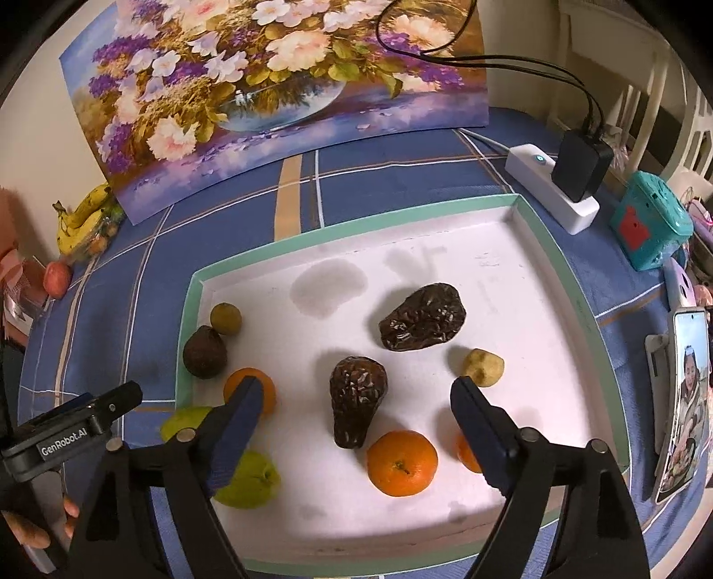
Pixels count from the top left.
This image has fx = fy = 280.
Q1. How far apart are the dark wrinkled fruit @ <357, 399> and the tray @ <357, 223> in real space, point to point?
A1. 5.0 in

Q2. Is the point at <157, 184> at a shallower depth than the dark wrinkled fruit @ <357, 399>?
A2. no

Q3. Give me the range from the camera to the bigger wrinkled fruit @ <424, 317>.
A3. 6.2 in

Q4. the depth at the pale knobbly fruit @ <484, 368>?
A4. 5.6 in

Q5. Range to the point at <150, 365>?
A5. 8.2 in

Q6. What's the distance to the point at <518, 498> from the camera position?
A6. 1.7 in

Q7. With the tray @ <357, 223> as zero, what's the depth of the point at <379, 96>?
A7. 2.7 in

